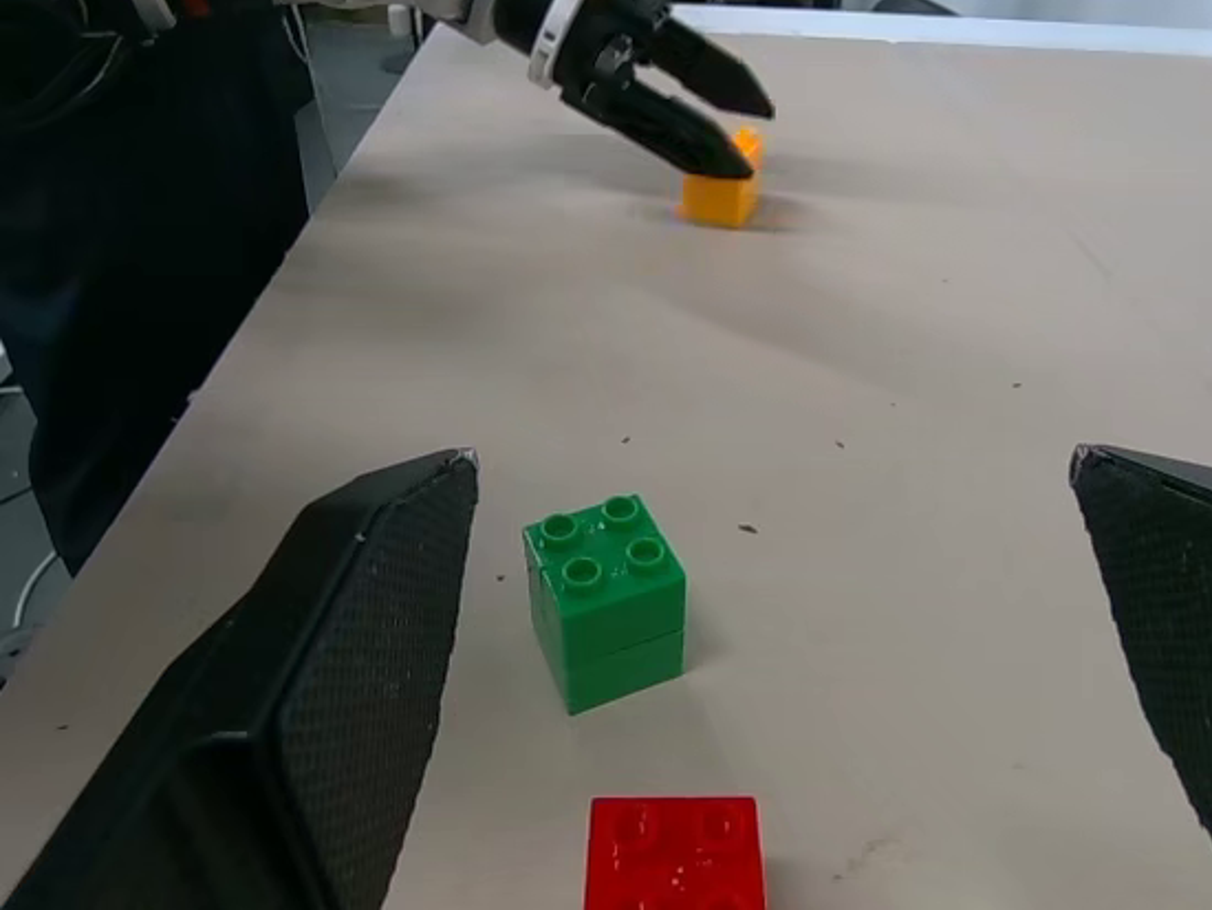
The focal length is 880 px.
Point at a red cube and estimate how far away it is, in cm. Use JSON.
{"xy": [684, 853], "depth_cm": 14.6}
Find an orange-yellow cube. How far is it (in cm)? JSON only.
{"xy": [717, 203], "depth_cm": 40.1}
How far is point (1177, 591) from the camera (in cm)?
8.1
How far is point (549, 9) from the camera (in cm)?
38.0
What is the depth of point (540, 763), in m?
0.193
